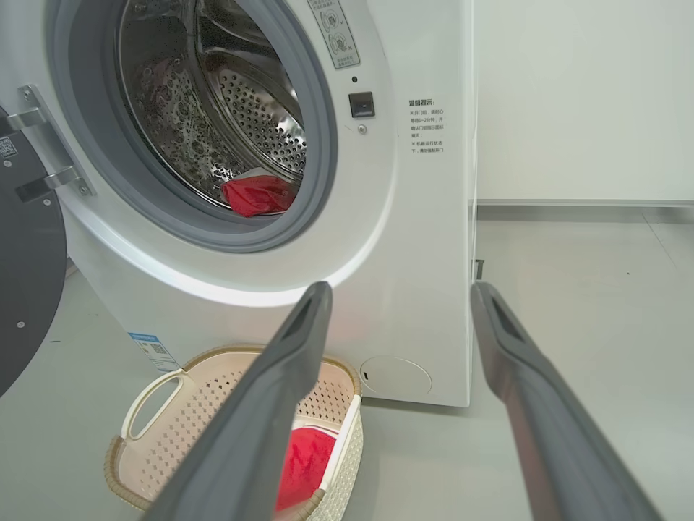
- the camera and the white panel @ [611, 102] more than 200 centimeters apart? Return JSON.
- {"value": false}
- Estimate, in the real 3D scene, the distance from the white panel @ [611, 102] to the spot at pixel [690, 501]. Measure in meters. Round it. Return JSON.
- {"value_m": 0.69}
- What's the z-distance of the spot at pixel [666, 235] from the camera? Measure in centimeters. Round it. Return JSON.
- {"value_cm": 73}
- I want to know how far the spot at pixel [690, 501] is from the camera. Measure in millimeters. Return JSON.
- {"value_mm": 348}
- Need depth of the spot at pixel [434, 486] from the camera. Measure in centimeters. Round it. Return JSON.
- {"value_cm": 43}
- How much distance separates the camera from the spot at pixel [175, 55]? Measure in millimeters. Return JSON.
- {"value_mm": 603}
